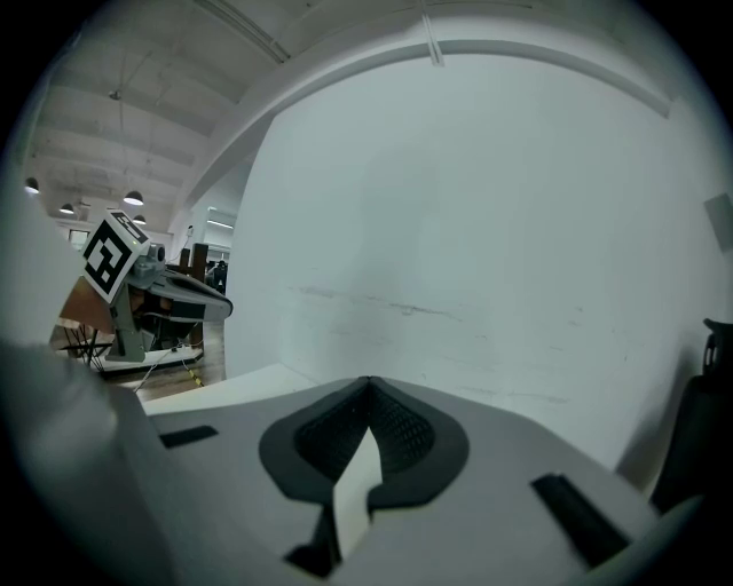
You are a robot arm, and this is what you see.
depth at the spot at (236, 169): 95 in
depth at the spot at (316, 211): 21 in
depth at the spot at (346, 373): 18 in
